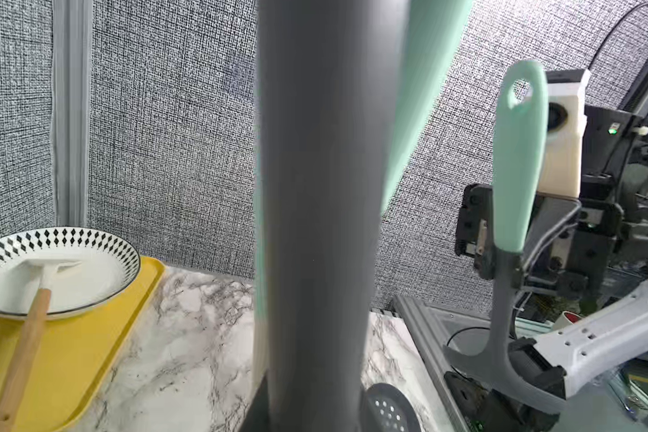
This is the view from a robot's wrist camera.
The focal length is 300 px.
Q: Need the mint-green handle located at x=520, y=118's length. I need it in centimeters. Format: JSON
A: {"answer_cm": 9.2}
Q: Give me the depth of the mint-green handle located at x=520, y=118. I need it in centimeters. Format: JSON
A: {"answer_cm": 13.6}
